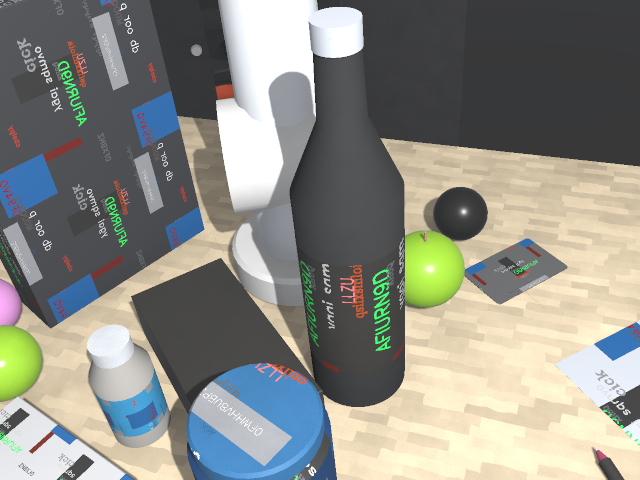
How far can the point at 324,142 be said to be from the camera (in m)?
0.411

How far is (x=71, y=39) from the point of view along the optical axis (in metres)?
0.537

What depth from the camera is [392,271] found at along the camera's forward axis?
0.463 meters

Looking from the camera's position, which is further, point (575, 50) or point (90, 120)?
point (575, 50)

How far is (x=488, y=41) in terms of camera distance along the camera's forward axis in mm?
2529

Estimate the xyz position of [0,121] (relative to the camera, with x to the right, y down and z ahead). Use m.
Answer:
(-0.244, -0.091, 0.521)

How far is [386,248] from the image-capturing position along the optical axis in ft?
1.461

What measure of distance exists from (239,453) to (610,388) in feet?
1.050

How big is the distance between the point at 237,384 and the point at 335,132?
15.9 cm

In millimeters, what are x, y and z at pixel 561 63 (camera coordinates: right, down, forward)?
(831, -607, 2347)

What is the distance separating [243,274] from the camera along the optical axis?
2.089 feet

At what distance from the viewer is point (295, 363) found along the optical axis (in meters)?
0.515

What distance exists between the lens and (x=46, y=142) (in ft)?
1.825

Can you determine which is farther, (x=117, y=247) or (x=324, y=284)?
(x=117, y=247)

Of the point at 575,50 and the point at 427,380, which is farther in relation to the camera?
the point at 575,50

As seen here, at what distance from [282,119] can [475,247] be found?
249 millimetres

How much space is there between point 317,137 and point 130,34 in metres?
0.249
